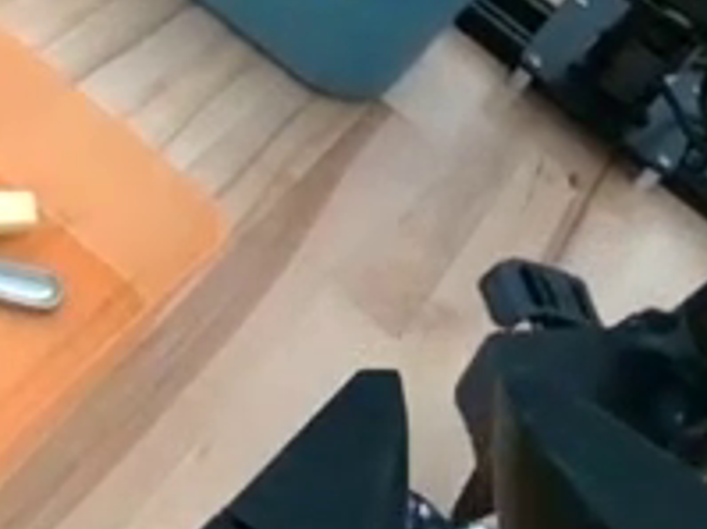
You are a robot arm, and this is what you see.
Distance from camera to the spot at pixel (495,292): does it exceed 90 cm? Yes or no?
No
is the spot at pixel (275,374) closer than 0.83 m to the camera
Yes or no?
Yes
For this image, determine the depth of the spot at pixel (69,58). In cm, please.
59.0 cm
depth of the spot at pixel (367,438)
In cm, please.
8.9 cm
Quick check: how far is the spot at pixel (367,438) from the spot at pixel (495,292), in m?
0.400 m
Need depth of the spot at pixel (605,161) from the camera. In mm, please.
761 mm
